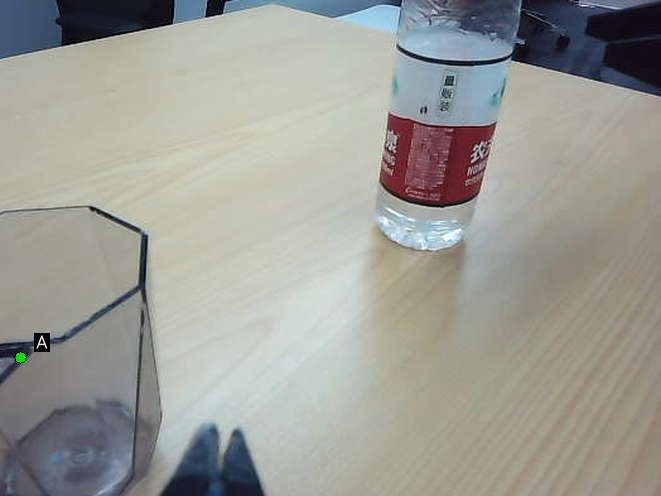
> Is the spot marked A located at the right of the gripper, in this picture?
no
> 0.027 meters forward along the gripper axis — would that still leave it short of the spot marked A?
yes
